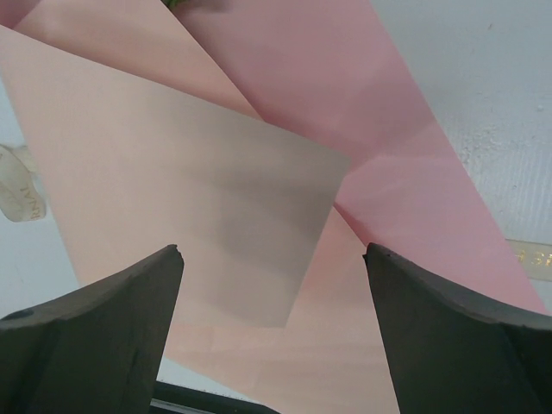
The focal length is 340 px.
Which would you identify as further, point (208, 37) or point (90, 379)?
point (208, 37)

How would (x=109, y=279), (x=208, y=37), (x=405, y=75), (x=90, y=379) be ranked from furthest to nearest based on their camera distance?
1. (x=208, y=37)
2. (x=405, y=75)
3. (x=109, y=279)
4. (x=90, y=379)

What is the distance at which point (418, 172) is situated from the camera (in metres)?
0.234

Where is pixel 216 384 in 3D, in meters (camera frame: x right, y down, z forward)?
(-0.056, 0.157, 0.305)

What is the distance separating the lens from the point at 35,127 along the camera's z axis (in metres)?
0.232

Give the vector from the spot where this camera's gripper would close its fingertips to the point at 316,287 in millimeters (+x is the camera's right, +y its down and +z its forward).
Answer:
(33, 42, 115)

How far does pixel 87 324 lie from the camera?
0.076m

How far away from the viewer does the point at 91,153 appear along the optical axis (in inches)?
8.80

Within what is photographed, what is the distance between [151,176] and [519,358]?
0.208 meters

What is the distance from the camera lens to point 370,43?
22.9 cm

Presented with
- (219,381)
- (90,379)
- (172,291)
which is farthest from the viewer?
(219,381)

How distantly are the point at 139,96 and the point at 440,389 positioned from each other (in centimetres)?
20.0

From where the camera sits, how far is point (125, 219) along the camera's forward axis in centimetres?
24.1

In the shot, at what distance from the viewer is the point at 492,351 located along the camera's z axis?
0.063 m

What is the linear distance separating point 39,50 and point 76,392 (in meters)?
0.212

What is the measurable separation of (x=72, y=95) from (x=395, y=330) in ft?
0.730

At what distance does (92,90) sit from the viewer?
0.201 meters

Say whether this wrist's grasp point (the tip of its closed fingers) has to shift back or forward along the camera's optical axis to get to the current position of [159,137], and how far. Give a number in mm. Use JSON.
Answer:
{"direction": "forward", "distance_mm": 55}

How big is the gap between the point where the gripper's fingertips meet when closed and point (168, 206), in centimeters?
10.5

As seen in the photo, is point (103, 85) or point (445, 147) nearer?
point (103, 85)

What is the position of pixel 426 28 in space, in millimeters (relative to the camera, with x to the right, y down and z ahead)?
(98, -121, 219)

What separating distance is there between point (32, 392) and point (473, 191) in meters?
0.248

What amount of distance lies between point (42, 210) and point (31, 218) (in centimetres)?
1.7

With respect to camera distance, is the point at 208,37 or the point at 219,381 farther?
the point at 219,381

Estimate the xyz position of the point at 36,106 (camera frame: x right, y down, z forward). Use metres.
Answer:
(-0.160, -0.070, 0.222)

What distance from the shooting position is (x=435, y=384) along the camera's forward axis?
3.37 inches

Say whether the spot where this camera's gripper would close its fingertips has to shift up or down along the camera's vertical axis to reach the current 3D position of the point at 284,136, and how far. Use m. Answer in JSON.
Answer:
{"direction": "up", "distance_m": 0.057}
